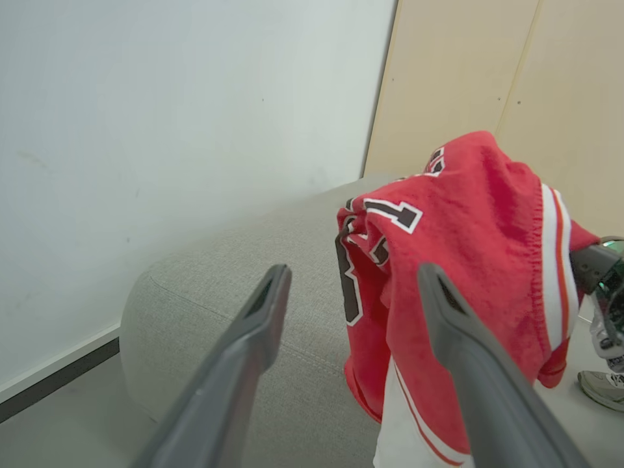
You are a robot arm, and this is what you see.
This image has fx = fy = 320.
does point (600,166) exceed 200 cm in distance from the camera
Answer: No
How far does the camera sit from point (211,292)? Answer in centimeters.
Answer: Around 43.2 cm
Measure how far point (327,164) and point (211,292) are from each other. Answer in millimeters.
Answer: Around 1012 mm
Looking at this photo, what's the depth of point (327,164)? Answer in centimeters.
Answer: Around 135.1 cm
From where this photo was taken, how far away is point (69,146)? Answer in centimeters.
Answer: Around 54.4 cm
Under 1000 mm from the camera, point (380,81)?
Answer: No
